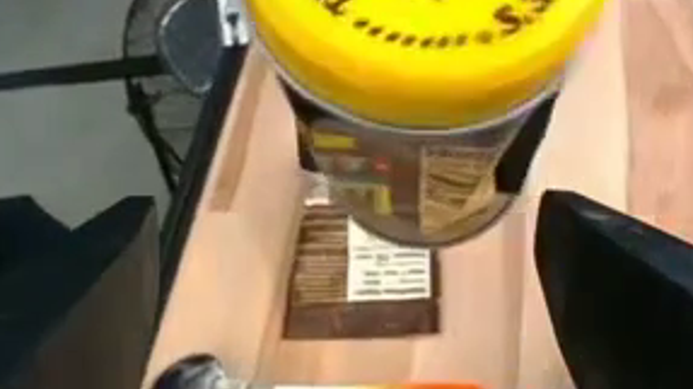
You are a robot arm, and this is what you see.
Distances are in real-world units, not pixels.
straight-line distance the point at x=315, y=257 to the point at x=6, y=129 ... 71 inches.
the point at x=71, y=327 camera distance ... 3 inches.
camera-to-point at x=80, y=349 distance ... 3 inches.
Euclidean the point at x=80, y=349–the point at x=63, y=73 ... 82 inches.
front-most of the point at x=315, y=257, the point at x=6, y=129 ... The point at x=315, y=257.
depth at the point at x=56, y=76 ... 79 inches.
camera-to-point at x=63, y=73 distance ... 79 inches.
